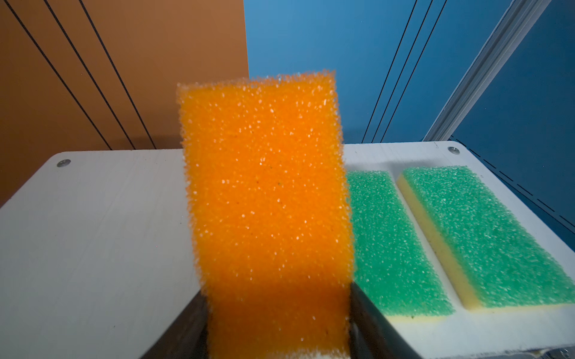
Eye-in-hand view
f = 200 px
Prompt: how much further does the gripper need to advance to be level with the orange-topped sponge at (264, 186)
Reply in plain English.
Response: The fingertips would draw even with the orange-topped sponge at (264, 186) after a forward move of 1.1 cm.

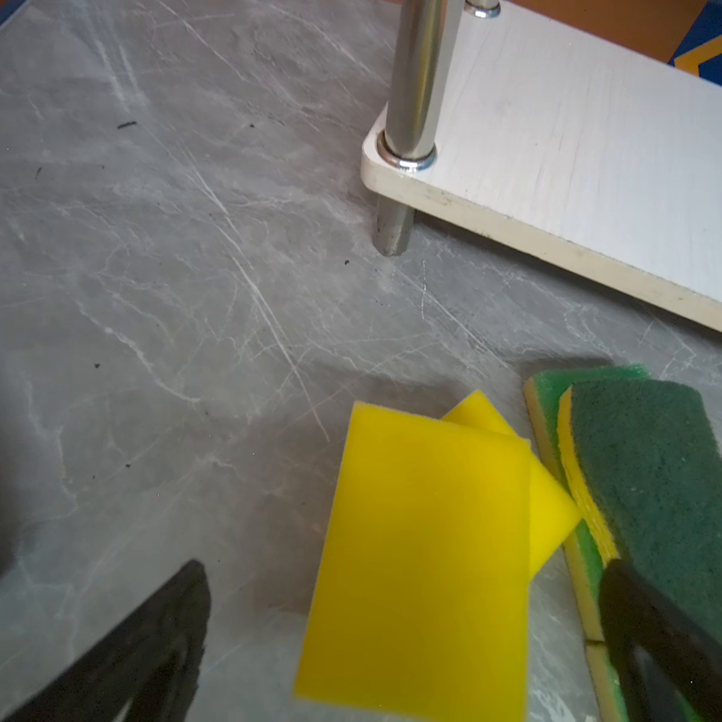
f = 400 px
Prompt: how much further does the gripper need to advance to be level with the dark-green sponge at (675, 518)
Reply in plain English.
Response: The fingertips would draw even with the dark-green sponge at (675, 518) after a forward move of 5.5 cm.

